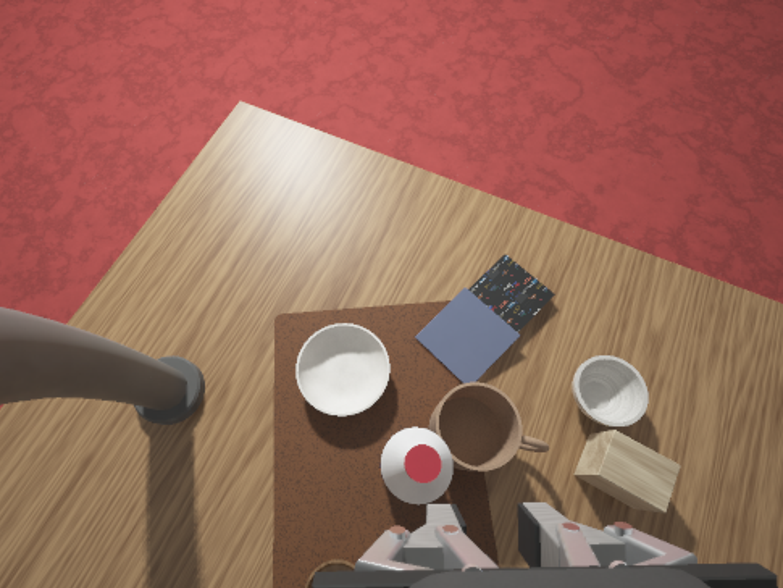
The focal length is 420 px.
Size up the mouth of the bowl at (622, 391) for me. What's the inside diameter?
79 millimetres.
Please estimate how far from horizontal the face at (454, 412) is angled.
0 degrees.
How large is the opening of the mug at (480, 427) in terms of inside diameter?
89 millimetres.
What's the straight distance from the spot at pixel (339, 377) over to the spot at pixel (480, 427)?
195 millimetres.
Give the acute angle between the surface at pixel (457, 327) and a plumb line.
80 degrees.
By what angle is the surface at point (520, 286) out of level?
0 degrees.
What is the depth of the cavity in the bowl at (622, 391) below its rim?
39 millimetres.
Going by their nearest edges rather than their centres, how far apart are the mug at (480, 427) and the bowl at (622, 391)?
68 millimetres.
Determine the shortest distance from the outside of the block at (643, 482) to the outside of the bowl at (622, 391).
8 millimetres.
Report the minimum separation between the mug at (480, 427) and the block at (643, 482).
52 millimetres.
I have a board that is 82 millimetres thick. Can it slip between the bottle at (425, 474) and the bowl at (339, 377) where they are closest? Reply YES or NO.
NO.
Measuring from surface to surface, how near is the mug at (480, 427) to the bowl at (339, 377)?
67 millimetres.
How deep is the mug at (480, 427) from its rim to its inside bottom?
76 millimetres.
